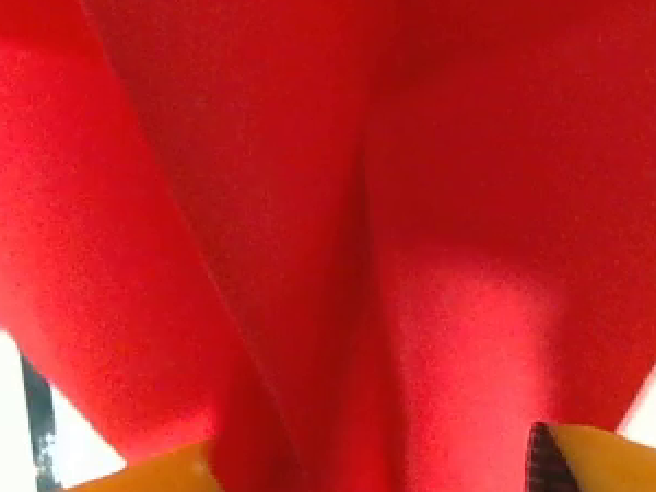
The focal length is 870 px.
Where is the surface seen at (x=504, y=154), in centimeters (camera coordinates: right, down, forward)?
(1.8, -0.9, 8.4)

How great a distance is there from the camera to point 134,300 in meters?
0.089

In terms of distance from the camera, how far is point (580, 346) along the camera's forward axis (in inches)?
3.74

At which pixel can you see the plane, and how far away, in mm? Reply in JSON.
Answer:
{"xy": [405, 60], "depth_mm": 84}

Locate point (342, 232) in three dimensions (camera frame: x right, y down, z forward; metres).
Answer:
(0.001, -0.001, 0.084)

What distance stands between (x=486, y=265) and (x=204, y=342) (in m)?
0.030

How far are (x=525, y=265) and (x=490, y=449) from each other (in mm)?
24

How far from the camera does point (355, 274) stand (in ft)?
0.285

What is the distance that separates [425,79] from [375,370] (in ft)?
0.102

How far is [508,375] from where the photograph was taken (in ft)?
0.313

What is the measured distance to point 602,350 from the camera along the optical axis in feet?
0.316

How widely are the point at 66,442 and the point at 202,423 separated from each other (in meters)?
0.037

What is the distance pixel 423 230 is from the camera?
88 millimetres

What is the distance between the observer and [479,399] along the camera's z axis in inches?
3.79

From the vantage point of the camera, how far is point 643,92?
81 mm
